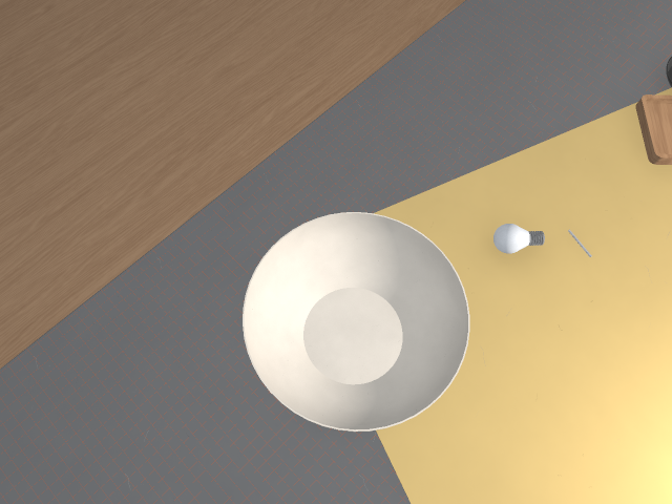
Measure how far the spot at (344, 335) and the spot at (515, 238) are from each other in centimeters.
approx. 21.5 centimetres

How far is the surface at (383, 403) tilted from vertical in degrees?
approx. 45 deg

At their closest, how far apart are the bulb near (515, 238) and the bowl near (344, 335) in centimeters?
approx. 9.7 centimetres

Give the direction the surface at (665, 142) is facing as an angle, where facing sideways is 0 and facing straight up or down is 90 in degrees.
approx. 90 deg

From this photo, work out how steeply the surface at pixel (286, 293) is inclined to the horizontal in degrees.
approx. 46 deg

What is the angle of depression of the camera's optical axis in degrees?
approx. 66 deg

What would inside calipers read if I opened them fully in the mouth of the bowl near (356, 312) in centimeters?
approx. 21.0 centimetres

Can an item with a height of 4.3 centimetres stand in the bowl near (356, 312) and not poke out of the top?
yes

